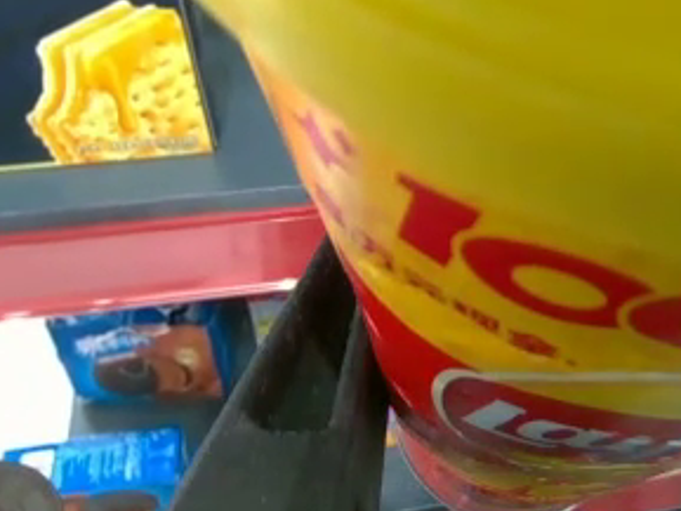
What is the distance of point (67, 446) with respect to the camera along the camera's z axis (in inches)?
24.24

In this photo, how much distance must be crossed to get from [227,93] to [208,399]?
1.328 feet

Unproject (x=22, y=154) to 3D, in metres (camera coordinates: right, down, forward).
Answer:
(-0.134, -0.044, 0.362)

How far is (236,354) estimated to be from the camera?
72.4 cm

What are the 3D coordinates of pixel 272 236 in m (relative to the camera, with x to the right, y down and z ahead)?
(-0.029, -0.009, 0.356)

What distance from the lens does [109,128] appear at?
0.36 meters

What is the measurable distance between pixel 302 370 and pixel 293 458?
0.040 feet

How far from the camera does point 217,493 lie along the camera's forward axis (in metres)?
0.08

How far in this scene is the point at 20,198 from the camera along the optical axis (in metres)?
0.36

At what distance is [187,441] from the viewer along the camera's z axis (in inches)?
27.56

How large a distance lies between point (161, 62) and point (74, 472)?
1.232 ft

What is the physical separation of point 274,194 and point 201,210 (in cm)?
3.2

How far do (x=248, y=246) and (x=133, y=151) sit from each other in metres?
0.07

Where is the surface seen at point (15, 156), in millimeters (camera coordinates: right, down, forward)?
(-137, -43, 362)

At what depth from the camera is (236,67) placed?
0.40 metres

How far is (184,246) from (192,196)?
0.02 meters

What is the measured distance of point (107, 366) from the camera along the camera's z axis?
0.71 metres

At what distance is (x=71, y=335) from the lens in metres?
0.69
